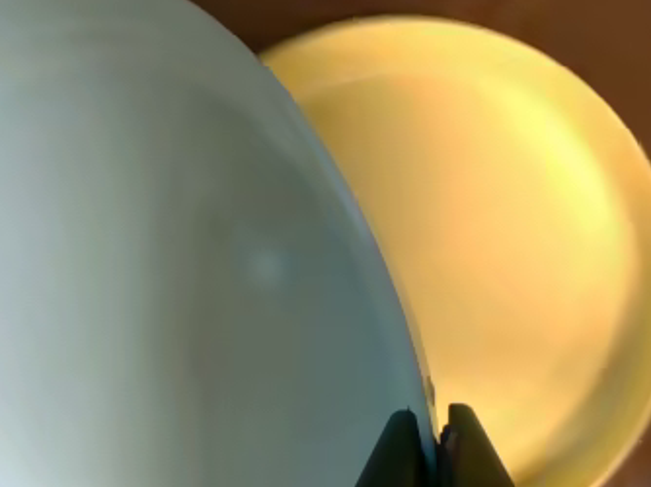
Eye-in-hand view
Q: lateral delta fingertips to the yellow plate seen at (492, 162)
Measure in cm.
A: right by 2.8
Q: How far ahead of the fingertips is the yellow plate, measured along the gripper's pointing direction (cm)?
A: 15.8
